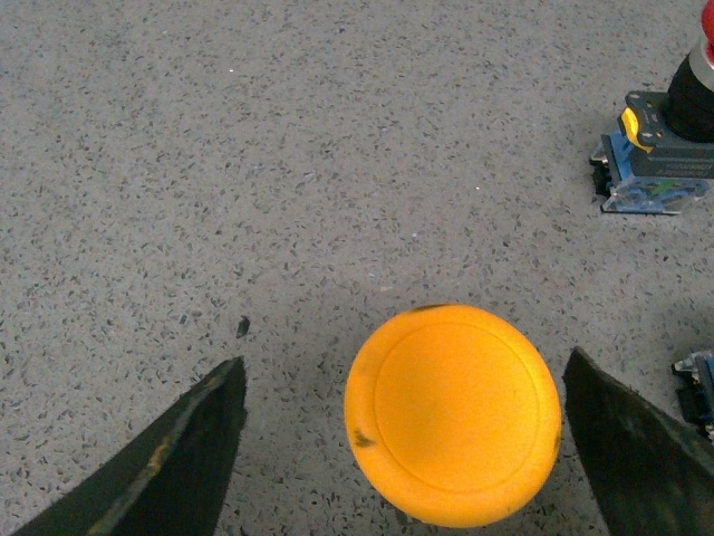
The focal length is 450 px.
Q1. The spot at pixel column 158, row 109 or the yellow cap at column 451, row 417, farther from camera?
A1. the spot at pixel column 158, row 109

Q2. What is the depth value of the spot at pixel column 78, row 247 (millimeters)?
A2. 177 millimeters

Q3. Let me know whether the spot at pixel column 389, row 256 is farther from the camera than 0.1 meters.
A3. yes

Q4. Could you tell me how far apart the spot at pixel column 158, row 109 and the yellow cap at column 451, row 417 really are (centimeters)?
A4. 20.4 centimeters

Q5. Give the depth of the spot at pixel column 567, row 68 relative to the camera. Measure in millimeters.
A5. 225 millimeters

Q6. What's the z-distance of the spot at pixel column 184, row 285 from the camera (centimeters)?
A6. 16.9 centimeters

